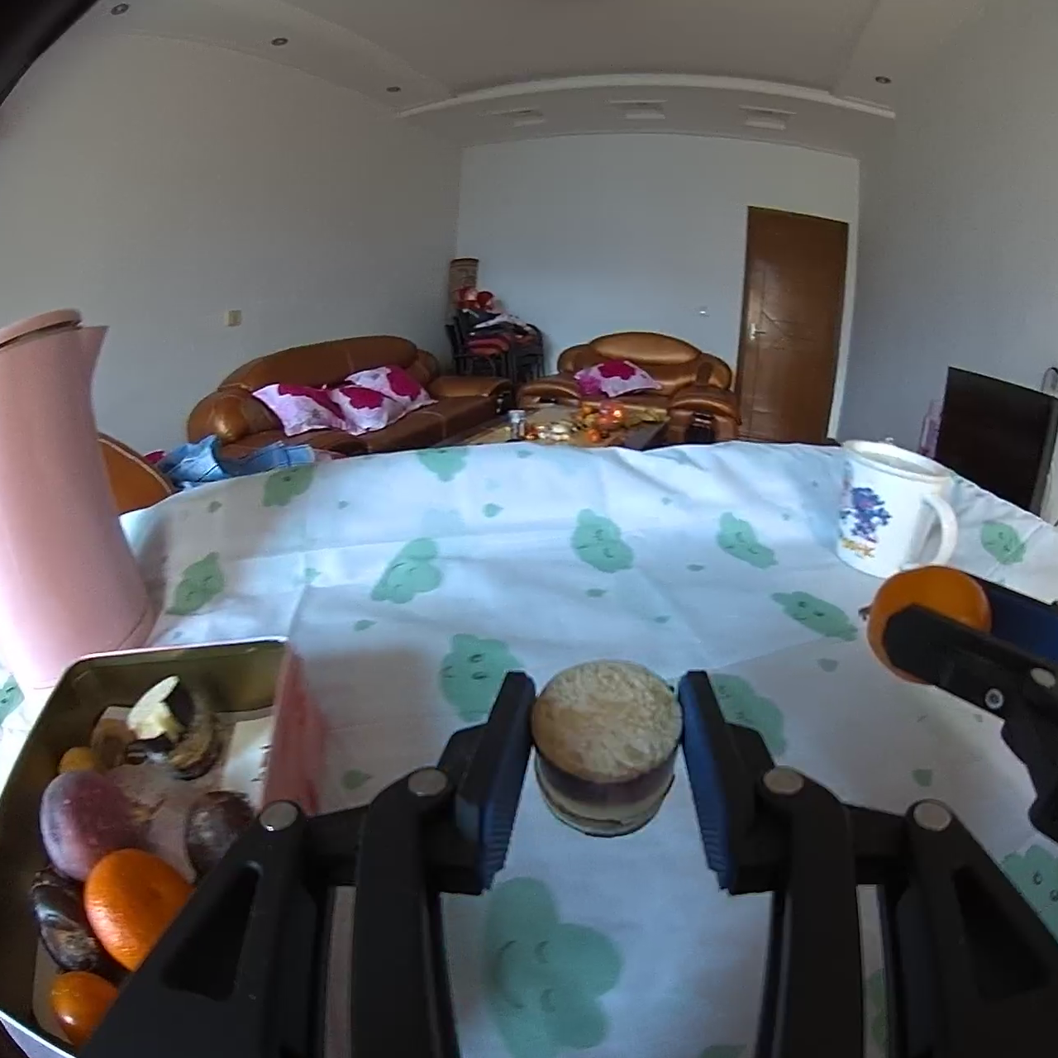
[request] Coming at the small round layered cake at column 603, row 718 from the same side as the mug at column 893, row 491: is that the right or left in the camera image?
[reply] right
[request] Which half of the photo could you skip when looking for the mug at column 893, row 491, left or right?
[reply] left
[request] Would a student be correct in claiming the camera is closer to the mug at column 893, row 491 than to the small round layered cake at column 603, row 718?
[reply] no
[request] Advising a photographer using on-camera flash on two matching objects: which risks being underexposed, the mug at column 893, row 491 or the small round layered cake at column 603, row 718?
[reply] the mug
